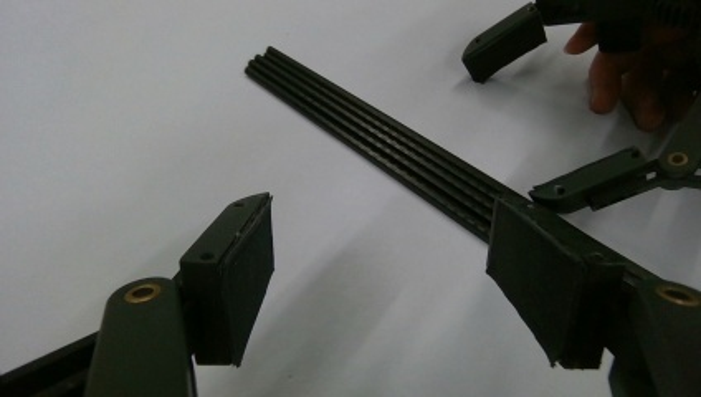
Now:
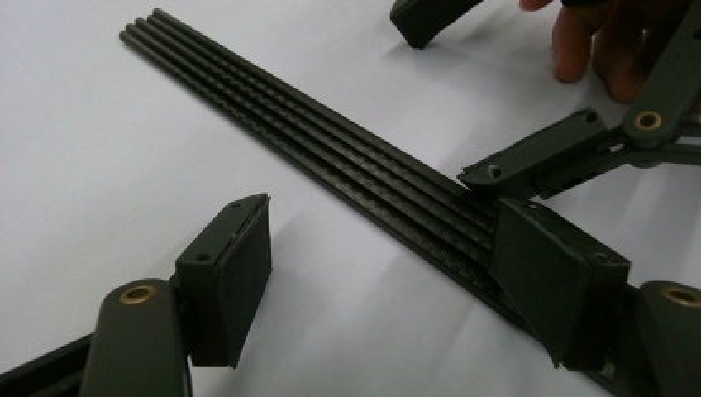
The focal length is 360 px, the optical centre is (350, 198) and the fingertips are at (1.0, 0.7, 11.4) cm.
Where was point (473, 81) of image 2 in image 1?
[525, 112]
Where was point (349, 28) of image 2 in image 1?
[423, 64]
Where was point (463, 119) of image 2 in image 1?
[520, 144]
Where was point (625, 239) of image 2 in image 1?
[654, 246]
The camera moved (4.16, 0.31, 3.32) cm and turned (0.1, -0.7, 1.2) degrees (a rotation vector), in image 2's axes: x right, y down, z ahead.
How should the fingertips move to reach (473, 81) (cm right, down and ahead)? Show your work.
Same point in image 1: (525, 112)
Lens distortion: small
Corrected for the turn = (525, 112) rotated by (-0.1, 0.7, -1.2) degrees = (529, 108)
Parallax in x = 529 - 473 = 56 px
Pixels from centre = 529 - 350 = 179 px
Depth = (focal length * move right - pixels from centre * move ahead) / parallax = (360 * 4.16 - 179 * 3.32) / 56 = (1497.6 - 594.28) / 56 = 903.32 / 56 = 16.1 cm
Right of the camera = (x - centre x) * depth / focal length = (473 - 350) * 16.1 / 360 = 5.5 cm
Down from the camera = (y - centre y) * depth / focal length = (81 - 198) * 16.1 / 360 = -5.2 cm
Offset = (right, down, depth) - fingertips = (5.5, -5.2, 16.1) - (1.0, 0.7, 11.4) = (4.5, -5.9, 4.7) cm
Would closing now pinch that exact spot? no
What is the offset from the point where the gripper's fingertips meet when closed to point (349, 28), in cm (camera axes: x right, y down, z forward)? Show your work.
Same point in image 1: (423, 64)
Lens distortion: small
Corrected for the turn = (423, 64) rotated by (-0.1, 0.7, -1.2) degrees = (425, 63)
Parallax in x = 425 - 349 = 76 px
Pixels from centre = 425 - 350 = 75 px
Depth = (focal length * move right - pixels from centre * move ahead) / parallax = (360 * 4.16 - 75 * 3.32) / 76 = (1497.6 - 249) / 76 = 1248.6 / 76 = 16.4 cm
Right of the camera = (x - centre x) * depth / focal length = (349 - 350) * 16.4 / 360 = 0.0 cm
Down from the camera = (y - centre y) * depth / focal length = (28 - 198) * 16.4 / 360 = -7.7 cm
Offset = (right, down, depth) - fingertips = (0.0, -7.7, 16.4) - (1.0, 0.7, 11.4) = (-1.0, -8.4, 5.0) cm
Would closing now pinch that exact spot? no
